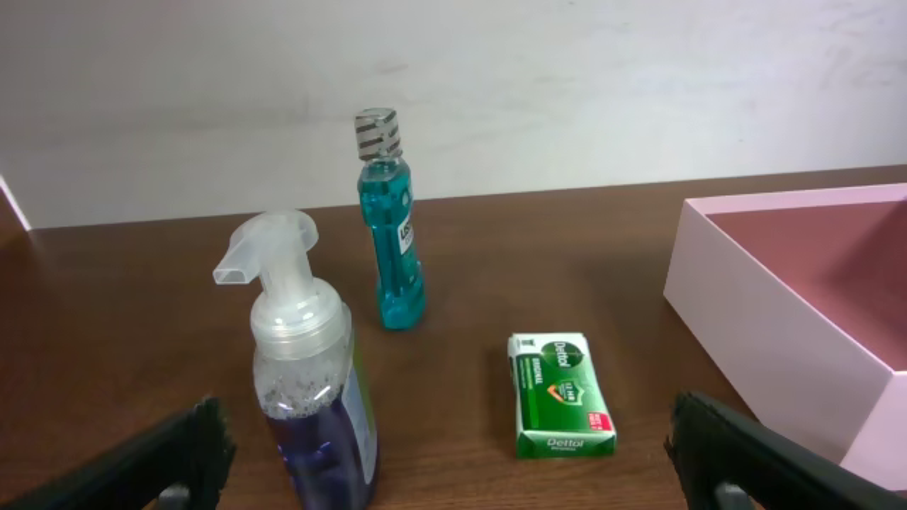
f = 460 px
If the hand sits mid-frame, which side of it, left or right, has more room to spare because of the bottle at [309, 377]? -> right
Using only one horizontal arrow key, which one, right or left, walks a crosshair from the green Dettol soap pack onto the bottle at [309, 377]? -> left
